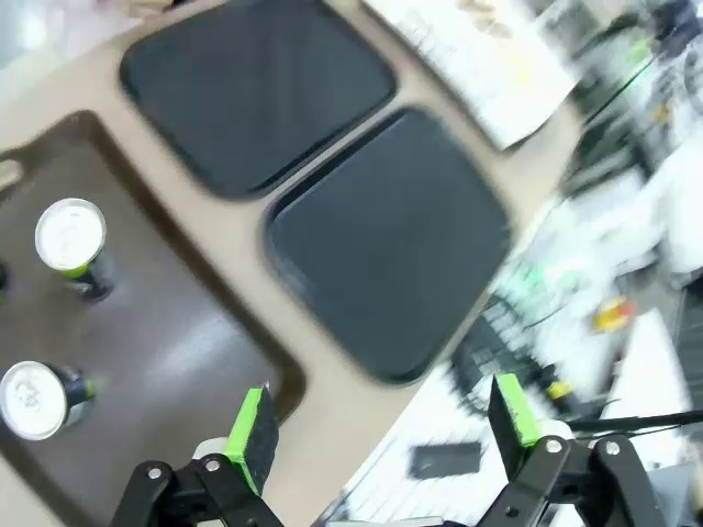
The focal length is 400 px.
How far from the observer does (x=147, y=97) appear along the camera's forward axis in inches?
15.22

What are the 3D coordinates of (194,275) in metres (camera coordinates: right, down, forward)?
(-0.154, 0.006, 0.371)

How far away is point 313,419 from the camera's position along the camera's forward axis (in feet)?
1.292

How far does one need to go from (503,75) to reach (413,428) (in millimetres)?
632

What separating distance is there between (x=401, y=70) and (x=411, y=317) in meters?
0.377

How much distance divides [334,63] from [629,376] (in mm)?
1027

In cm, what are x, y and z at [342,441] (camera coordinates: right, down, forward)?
(-1.0, 18.6, 40.1)

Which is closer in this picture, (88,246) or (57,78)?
(88,246)

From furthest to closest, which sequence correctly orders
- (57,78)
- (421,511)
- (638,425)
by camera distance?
(421,511) > (638,425) > (57,78)

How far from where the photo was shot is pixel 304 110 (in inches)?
18.54

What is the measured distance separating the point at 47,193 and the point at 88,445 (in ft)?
0.825

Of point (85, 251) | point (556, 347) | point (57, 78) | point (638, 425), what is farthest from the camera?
point (556, 347)

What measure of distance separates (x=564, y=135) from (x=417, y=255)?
1.729 ft

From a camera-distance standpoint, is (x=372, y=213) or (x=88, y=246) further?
(x=372, y=213)

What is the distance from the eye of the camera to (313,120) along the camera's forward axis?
1.553ft

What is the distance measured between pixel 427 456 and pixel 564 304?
0.497m

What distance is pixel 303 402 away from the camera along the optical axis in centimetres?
39.3

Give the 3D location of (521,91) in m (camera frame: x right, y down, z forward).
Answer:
(0.328, -0.343, 0.669)

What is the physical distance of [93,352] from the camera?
311 millimetres

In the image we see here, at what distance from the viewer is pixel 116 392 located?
12.27 inches

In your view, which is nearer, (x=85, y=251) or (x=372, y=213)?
(x=85, y=251)

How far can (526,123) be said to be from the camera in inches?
25.08

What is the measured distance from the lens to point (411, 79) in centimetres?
56.7
